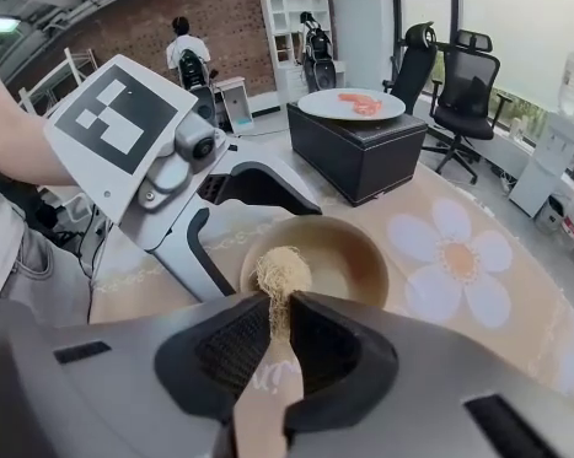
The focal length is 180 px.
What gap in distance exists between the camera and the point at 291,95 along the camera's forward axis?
229.5cm

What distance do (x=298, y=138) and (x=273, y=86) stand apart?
10.452 ft

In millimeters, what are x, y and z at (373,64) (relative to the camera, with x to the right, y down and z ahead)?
(1313, -2380, 1958)

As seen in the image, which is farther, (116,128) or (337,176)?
(337,176)

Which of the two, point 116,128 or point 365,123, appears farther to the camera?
point 365,123

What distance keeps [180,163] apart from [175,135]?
0.060ft

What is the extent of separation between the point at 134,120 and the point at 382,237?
24.9 cm

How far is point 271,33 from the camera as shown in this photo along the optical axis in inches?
69.76

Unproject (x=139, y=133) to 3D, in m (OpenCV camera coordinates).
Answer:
(-0.085, -0.052, 0.079)

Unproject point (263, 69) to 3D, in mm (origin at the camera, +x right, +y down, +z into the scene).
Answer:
(-370, -2553, 2311)

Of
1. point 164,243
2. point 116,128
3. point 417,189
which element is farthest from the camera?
point 417,189

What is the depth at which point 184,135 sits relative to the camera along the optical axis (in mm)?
92

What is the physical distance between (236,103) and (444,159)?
104.12 inches

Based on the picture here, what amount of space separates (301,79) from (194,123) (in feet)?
9.517

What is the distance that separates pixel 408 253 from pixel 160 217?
9.21 inches

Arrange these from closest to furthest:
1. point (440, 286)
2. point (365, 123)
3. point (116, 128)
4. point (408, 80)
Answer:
1. point (116, 128)
2. point (440, 286)
3. point (365, 123)
4. point (408, 80)

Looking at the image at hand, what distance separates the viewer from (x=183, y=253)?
0.376 feet

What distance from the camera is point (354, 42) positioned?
6.294 feet

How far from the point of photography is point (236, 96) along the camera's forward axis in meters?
2.161

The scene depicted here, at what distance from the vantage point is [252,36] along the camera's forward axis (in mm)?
1870

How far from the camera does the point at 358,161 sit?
185 millimetres

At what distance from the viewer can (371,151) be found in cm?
17.5

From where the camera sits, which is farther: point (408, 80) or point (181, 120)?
point (408, 80)
